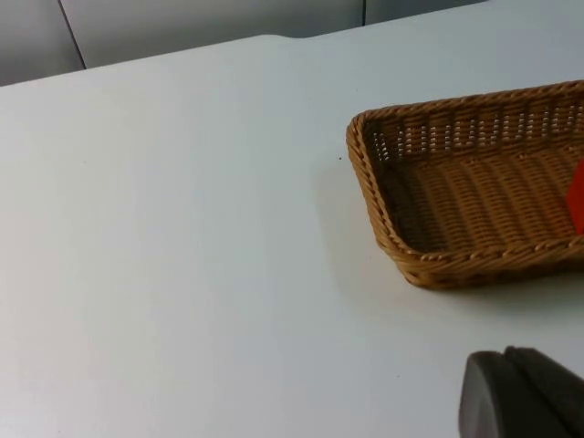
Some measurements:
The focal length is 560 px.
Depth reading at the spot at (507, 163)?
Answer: 55.2 cm
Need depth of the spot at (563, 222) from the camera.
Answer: 49.9 cm
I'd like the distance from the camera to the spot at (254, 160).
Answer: 59.4 cm
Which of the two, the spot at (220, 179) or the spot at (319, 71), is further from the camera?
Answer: the spot at (319, 71)
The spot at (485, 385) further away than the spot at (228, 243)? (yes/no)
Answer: no
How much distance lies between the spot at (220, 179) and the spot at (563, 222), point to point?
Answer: 32.6 cm
